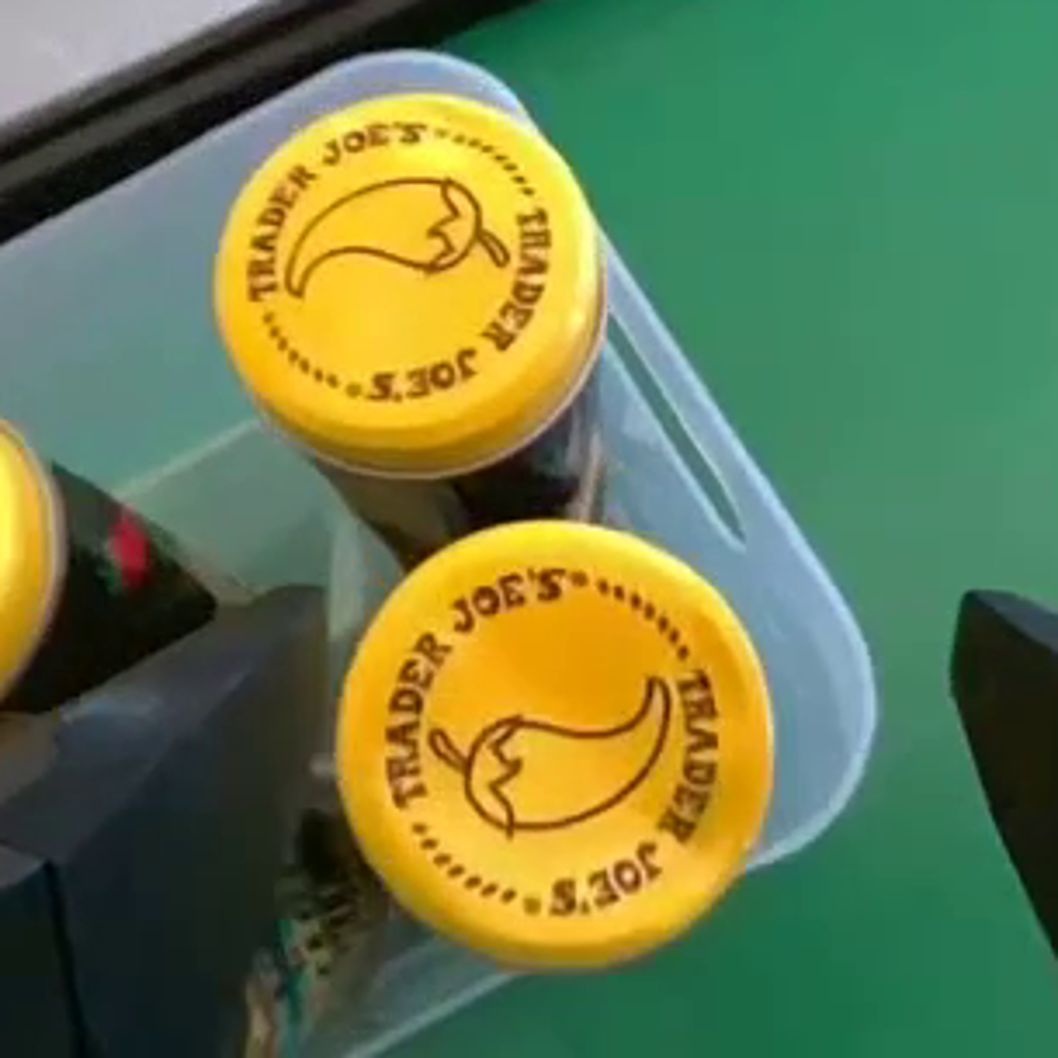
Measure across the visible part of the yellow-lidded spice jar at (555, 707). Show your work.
Real size ≈ 4.6 cm
Edges: (555, 522), (555, 966)
Apparent size = 966 - 522 = 444 px
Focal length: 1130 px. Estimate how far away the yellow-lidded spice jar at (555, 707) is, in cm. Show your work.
Depth = focal length * real size / apparent size = 1130 * 4.6 / 444 = 11.7 cm
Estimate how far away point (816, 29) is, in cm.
27.3
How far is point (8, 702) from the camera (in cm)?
13.9
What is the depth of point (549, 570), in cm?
12.4
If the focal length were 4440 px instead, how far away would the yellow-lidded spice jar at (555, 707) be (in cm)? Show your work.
Depth = focal length * real size / apparent size = 4440 * 4.6 / 444 = 46.0 cm
